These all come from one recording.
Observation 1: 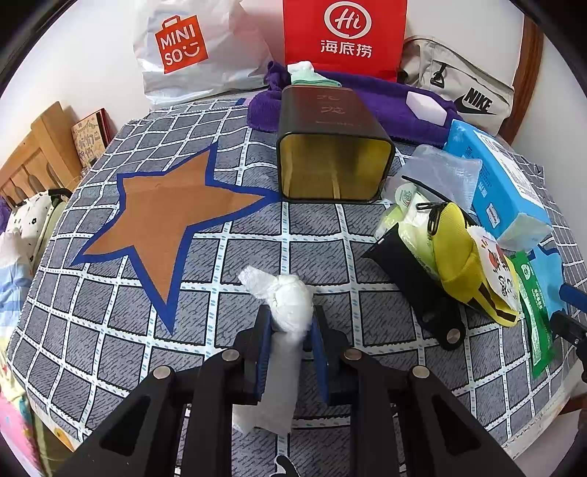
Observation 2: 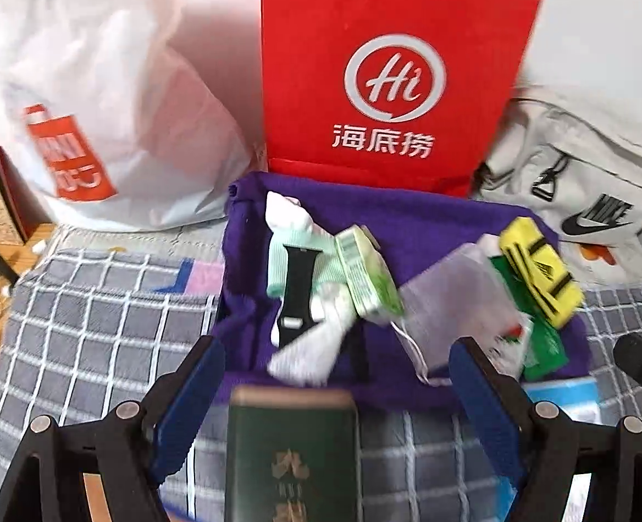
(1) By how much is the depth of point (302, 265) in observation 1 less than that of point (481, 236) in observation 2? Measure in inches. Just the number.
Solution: 8.2
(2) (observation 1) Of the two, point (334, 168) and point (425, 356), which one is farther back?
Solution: point (334, 168)
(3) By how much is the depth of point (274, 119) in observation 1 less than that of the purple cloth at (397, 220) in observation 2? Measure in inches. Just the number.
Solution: 5.3
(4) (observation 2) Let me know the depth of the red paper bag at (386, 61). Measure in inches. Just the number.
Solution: 9.3
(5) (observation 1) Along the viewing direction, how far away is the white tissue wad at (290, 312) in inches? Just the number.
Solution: 4.2
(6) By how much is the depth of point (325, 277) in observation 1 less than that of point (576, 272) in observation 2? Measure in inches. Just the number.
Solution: 8.2
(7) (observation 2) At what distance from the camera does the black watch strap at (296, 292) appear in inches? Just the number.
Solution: 10.4
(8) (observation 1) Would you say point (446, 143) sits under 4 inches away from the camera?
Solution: Nope
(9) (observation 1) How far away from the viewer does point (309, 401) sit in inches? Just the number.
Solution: 4.0
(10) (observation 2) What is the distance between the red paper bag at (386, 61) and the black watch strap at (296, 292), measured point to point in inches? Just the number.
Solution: 7.9
